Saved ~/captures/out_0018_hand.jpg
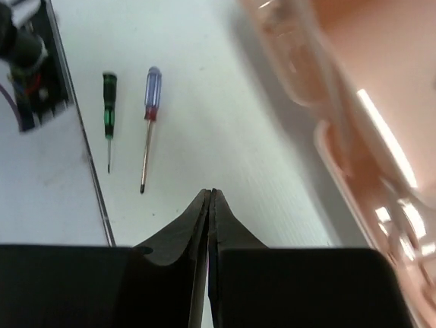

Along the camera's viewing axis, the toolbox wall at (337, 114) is 7.7 inches out.
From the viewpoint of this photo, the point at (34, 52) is 18.9 inches away.
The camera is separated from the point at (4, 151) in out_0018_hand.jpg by 20.1 inches.
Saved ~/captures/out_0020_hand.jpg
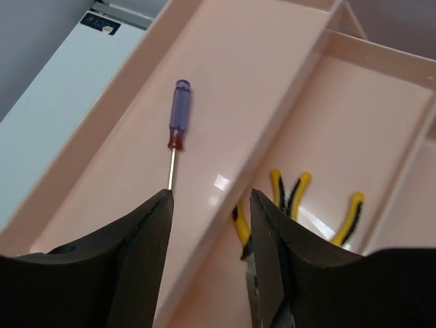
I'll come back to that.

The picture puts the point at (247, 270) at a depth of 11.8 inches.
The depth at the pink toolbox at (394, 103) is 12.8 inches.
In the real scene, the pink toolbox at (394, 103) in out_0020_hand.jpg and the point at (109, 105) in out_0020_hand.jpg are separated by 12.1 inches, point to point.
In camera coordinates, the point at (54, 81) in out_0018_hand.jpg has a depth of 19.3 inches.
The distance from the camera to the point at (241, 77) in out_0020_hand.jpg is 12.0 inches.
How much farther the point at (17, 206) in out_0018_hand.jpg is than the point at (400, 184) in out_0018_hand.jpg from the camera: 12.7 inches.
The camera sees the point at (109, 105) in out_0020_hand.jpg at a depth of 12.0 inches.
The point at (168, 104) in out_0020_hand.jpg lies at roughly 12.5 inches from the camera.
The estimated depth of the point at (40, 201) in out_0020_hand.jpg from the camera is 11.2 inches.
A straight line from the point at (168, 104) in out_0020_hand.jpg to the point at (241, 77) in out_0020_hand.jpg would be 3.2 inches long.
